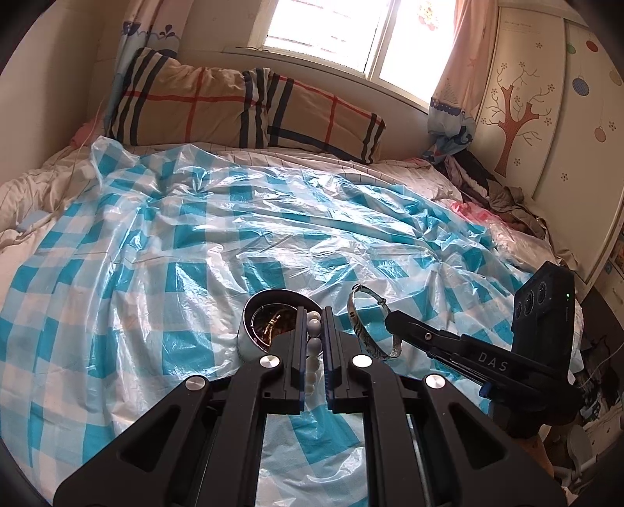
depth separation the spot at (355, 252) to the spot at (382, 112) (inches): 25.0
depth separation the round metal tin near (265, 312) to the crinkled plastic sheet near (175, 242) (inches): 2.9
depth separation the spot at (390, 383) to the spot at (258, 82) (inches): 27.4
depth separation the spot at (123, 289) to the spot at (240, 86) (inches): 19.1
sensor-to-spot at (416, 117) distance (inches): 45.3
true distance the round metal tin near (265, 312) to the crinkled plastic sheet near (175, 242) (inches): 8.0
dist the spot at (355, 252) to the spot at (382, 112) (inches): 40.1
